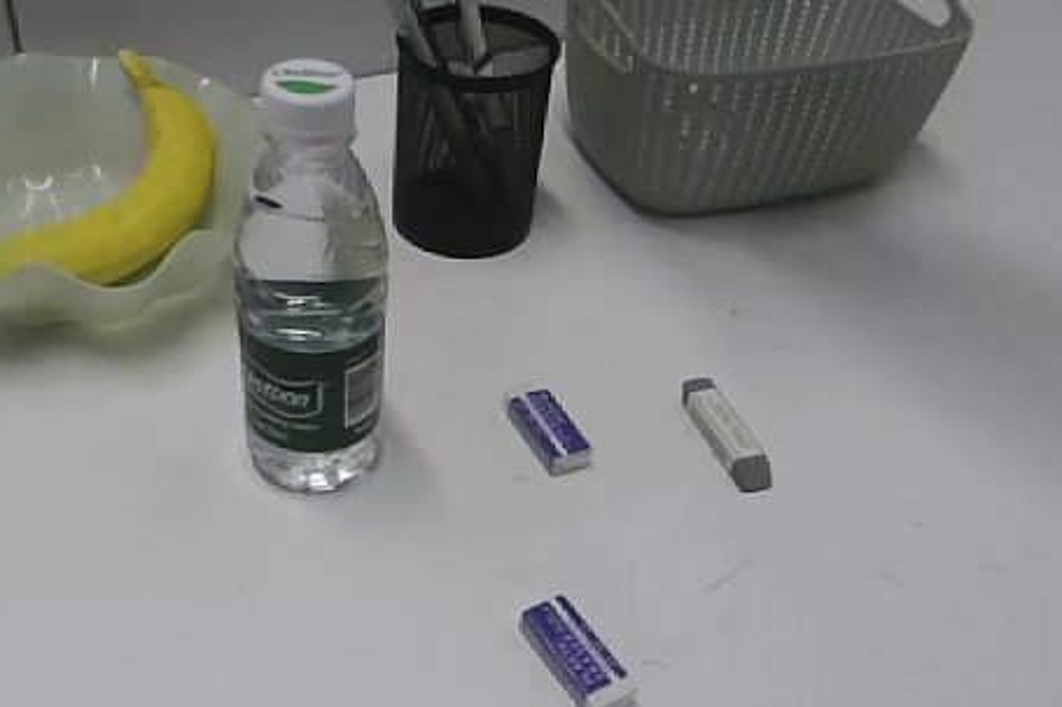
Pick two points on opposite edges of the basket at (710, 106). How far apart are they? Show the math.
Physical size ≈ 19.7 cm
Edge pixels: (570, 107), (932, 107)
Size in the image = 932 - 570 = 362 px
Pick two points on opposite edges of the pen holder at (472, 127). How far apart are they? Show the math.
Physical size ≈ 7.3 cm
Edge pixels: (398, 128), (542, 136)
Size in the image = sqrt((542 - 398)^2 + (136 - 128)^2) = 144 px
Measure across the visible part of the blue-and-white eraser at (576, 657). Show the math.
Physical size ≈ 2.2 cm
Edge pixels: (554, 675), (600, 639)
Size in the image = sqrt((600 - 554)^2 + (675 - 639)^2) = 58 px
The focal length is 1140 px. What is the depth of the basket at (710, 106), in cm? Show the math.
Depth = focal length * physical size / size in the image = 1140 * 19.7 / 362 = 62.0 cm
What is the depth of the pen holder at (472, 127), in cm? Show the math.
Depth = focal length * physical size / size in the image = 1140 * 7.3 / 144 = 57.8 cm
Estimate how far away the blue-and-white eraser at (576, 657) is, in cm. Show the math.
Depth = focal length * physical size / size in the image = 1140 * 2.2 / 58 = 43.2 cm
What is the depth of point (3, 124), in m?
0.614
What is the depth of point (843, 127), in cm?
61.9
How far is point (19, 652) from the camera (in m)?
0.424
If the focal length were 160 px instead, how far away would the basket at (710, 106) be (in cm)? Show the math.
Depth = focal length * physical size / size in the image = 160 * 19.7 / 362 = 8.7 cm
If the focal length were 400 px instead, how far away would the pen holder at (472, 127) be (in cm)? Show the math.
Depth = focal length * physical size / size in the image = 400 * 7.3 / 144 = 20.3 cm
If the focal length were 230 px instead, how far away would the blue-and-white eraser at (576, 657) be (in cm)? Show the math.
Depth = focal length * physical size / size in the image = 230 * 2.2 / 58 = 8.7 cm
